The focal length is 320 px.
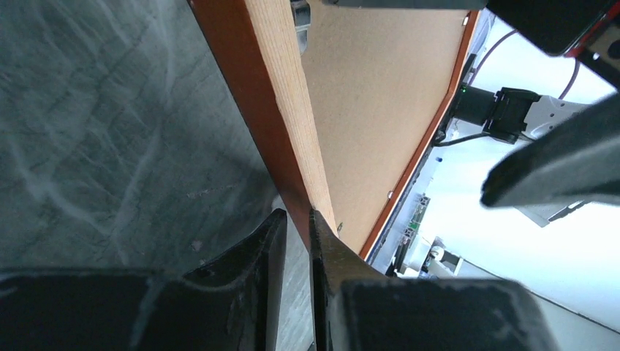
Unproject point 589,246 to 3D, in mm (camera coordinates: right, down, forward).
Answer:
(1564, 386, 1740)

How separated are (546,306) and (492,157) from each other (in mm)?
1696

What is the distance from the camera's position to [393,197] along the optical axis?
1.247ft

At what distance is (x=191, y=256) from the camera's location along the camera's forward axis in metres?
0.114

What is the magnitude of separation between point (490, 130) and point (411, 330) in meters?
0.610

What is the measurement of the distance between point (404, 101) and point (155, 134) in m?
0.244

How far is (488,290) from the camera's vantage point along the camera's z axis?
3.2 cm

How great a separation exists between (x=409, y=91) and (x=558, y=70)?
71.1cm

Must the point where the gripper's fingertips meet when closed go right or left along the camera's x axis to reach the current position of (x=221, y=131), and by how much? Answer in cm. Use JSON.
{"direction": "left", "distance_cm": 2.2}

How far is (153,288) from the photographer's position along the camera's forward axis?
3.2 cm

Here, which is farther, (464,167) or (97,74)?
(464,167)

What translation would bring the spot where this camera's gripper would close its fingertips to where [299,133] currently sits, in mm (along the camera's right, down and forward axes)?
(3, -33, -41)

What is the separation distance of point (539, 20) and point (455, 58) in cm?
32.7

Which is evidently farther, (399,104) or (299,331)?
(299,331)

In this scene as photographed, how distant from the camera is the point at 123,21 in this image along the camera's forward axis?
63mm

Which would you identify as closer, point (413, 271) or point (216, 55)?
point (216, 55)

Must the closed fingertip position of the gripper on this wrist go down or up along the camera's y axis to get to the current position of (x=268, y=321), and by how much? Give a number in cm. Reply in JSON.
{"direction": "down", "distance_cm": 2.2}

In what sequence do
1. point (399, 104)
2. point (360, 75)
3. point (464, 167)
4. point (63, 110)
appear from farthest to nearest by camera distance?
point (464, 167), point (399, 104), point (360, 75), point (63, 110)

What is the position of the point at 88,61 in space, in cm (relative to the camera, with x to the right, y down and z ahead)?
(-4.3, -2.3, 6.0)

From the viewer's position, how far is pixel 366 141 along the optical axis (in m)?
0.233

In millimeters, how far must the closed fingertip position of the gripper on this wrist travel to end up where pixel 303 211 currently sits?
4

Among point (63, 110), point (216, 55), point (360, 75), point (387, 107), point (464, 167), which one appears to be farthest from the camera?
point (464, 167)

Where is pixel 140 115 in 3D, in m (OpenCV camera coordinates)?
(-0.040, -0.015, 0.075)

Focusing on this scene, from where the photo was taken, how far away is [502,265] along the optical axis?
227.9cm

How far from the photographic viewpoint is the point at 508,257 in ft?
7.049

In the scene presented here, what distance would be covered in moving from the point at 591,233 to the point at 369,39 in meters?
2.114

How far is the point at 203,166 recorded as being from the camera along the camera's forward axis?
0.328ft
